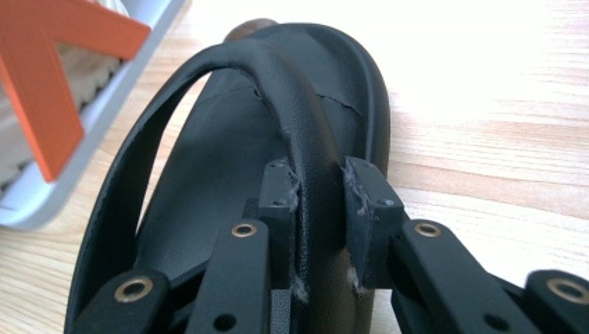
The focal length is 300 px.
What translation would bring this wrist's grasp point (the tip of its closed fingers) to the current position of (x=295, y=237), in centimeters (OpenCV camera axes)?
(-0.8, 1.1, -2.8)

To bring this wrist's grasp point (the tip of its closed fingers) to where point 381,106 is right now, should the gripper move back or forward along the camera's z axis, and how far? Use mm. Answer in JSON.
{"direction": "forward", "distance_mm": 34}

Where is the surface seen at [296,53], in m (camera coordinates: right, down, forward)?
(0.002, -0.067, 0.178)

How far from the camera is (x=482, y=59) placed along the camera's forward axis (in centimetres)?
17.5

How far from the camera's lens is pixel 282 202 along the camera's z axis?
79 mm

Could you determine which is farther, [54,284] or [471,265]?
[54,284]

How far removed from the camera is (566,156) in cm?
13.8

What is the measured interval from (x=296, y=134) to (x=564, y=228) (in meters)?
0.12

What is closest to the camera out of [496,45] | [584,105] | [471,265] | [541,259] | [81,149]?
[471,265]

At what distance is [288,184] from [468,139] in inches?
4.48

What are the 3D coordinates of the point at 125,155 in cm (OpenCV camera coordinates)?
(-9.2, -0.7, 16.4)

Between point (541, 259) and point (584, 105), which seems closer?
point (541, 259)

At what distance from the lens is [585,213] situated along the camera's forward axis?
0.12m

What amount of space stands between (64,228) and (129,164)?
6.7cm

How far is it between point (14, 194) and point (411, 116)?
25.1 centimetres

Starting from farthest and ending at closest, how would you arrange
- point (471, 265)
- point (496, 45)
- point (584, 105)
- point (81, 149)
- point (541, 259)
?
point (81, 149), point (496, 45), point (584, 105), point (541, 259), point (471, 265)

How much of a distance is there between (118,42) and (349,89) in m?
0.18

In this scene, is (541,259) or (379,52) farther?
(379,52)

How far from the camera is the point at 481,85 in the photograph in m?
0.17

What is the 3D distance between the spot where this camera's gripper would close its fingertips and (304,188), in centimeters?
2.4

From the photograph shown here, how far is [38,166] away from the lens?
184 millimetres

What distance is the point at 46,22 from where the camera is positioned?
0.573 ft

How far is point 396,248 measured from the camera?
0.239 feet

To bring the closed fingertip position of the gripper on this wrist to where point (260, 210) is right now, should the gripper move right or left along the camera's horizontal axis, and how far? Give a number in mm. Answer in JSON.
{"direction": "left", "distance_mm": 17}

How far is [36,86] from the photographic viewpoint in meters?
0.17

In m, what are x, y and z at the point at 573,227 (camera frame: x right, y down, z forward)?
(0.116, 0.025, 0.124)

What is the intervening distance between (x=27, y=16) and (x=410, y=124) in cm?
21.9
